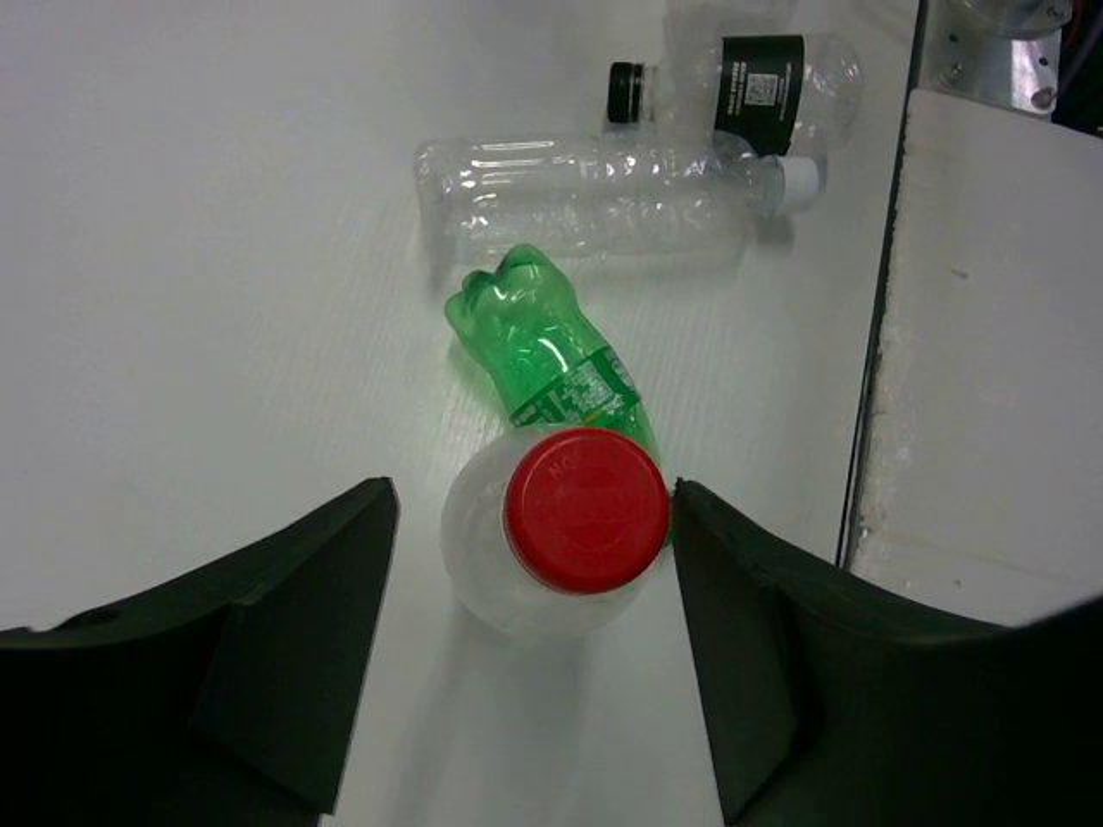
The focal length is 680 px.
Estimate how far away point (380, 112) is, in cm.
39.2
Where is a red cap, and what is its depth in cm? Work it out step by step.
Position in the image: (588, 503)
Endpoints: (586, 429), (586, 593)
Apparent span = 593 − 429 = 164 px
Actual span ≈ 3.0 cm
Depth = focal length × actual span ÷ apparent span = 680 × 3.0 ÷ 164 = 12.4 cm
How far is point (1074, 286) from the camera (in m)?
0.397
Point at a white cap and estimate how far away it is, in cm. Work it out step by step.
Position in the image: (802, 176)
Endpoints: (801, 157), (801, 211)
Apparent span = 211 − 157 = 54 px
Actual span ≈ 2.8 cm
Depth = focal length × actual span ÷ apparent span = 680 × 2.8 ÷ 54 = 35.3 cm
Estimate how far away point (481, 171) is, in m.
0.350
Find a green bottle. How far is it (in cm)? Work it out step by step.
Position in the image: (514, 317)
Endpoints: (505, 405), (605, 341)
Apparent span = √((605 − 505)² + (405 − 341)²) = 119 px
Actual span ≈ 5.6 cm
Depth = focal length × actual span ÷ apparent span = 680 × 5.6 ÷ 119 = 32.0 cm
